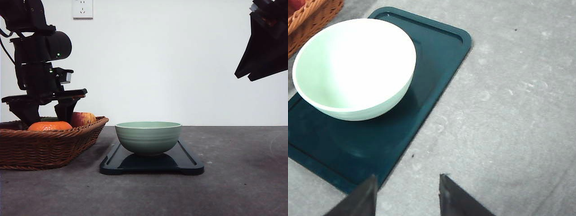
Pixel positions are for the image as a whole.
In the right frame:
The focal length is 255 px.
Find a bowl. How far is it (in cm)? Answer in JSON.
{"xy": [355, 68], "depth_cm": 32.9}
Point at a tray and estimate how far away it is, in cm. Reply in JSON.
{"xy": [436, 50], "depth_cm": 35.5}
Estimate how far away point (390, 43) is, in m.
0.310
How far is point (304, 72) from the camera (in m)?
0.284
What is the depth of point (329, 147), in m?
0.293
